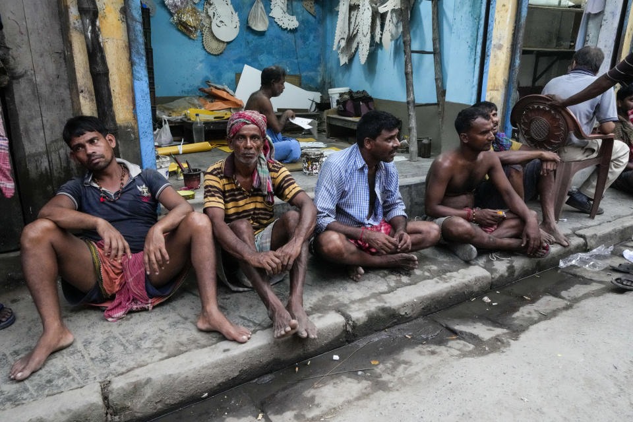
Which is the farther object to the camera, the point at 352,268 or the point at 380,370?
the point at 352,268

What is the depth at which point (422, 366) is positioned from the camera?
8.20ft

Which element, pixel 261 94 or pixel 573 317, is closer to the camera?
pixel 573 317

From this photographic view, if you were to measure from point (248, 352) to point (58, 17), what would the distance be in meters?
2.74

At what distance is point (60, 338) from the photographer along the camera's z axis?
2.30 meters

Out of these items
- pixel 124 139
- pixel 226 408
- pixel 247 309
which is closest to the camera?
pixel 226 408

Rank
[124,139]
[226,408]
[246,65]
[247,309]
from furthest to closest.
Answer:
[246,65] > [124,139] > [247,309] > [226,408]

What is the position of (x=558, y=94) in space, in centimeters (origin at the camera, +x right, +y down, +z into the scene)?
(252, -121, 453)

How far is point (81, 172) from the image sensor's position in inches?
135

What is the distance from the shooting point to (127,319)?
2.62m

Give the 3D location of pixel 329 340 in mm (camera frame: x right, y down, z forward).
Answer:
(79, 795, 2668)

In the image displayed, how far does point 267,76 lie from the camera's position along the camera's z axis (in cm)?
556

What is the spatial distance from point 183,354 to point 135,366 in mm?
237

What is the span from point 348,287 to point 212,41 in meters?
7.02

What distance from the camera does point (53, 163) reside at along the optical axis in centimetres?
330

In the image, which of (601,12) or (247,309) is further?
(601,12)

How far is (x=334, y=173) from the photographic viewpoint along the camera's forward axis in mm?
3172

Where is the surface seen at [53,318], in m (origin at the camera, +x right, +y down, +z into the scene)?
(-1.39, 0.57, 2.29)

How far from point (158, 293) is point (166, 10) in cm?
690

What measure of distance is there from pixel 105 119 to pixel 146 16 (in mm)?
4716

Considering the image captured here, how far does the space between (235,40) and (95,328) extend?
749 cm

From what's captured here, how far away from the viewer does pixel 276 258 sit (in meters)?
2.56

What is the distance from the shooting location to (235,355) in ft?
7.68
